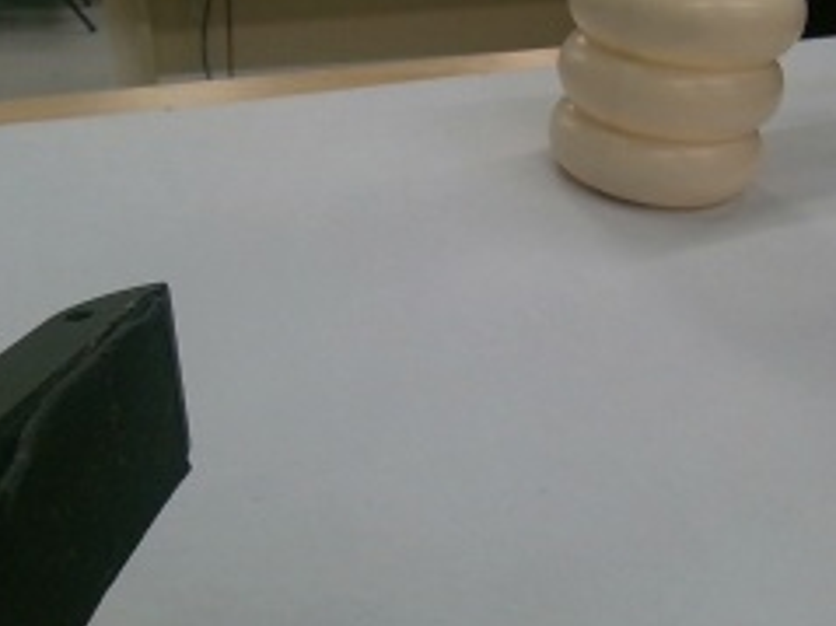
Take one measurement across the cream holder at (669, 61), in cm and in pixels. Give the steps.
Actual size ≈ 9.7 cm
Edge pixels: (562, 54), (777, 102)
Apparent size = √((777 - 562)² + (102 - 54)²) = 220 px
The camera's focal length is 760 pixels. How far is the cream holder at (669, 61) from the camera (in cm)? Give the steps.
Distance = focal length · actual size / apparent size = 760 · 9.7 / 220 = 33.5 cm
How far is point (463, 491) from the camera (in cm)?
20.1
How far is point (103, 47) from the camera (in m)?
2.650
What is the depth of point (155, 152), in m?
0.362
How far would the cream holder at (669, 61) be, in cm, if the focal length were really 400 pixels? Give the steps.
Distance = focal length · actual size / apparent size = 400 · 9.7 / 220 = 17.6 cm
